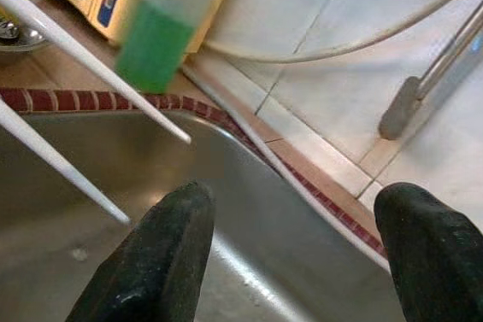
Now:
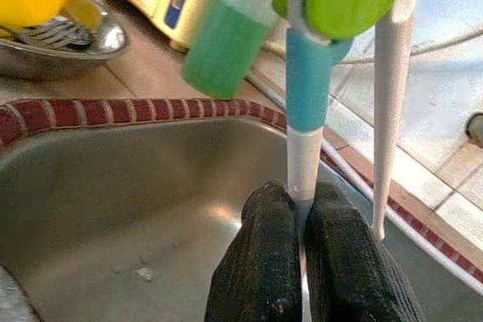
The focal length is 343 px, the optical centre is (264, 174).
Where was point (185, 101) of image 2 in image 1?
[113, 93]
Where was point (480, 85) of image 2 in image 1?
[392, 85]
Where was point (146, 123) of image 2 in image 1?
[69, 112]
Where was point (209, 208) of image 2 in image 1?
[148, 196]
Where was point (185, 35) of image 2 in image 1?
[117, 33]
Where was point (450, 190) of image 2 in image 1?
[370, 179]
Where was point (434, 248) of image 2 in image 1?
[348, 230]
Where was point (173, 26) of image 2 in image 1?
[106, 24]
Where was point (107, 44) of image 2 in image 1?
[32, 38]
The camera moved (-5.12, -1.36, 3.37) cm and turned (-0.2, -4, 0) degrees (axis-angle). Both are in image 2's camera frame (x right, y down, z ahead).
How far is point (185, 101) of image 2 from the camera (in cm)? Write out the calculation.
In image 1: (113, 93)
Lens distortion: small
Without the rotation = (113, 93) rotated by (0.2, 4, 0) degrees = (141, 94)
Shift in x = 141 − 185 = -44 px
Pixels from centre = 141 − 264 = -123 px
Depth = (focal length × move right − pixels from centre × move ahead) / shift = (343 × (-5.12) − (-123) × 3.37) / (-44) = (-1756.16 − (-414.51)) / (-44) = -1341.65 / (-44) = 30.5 cm
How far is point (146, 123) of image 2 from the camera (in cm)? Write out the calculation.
In image 1: (69, 112)
Lens distortion: small
Without the rotation = (69, 112) rotated by (0.2, 4, 0) degrees = (99, 113)
Shift in x = 99 − 146 = -47 px
Pixels from centre = 99 − 264 = -165 px
Depth = (focal length × move right − pixels from centre × move ahead) / shift = (343 × (-5.12) − (-165) × 3.37) / (-47) = (-1756.16 − (-556.05)) / (-47) = -1200.11 / (-47) = 25.5 cm
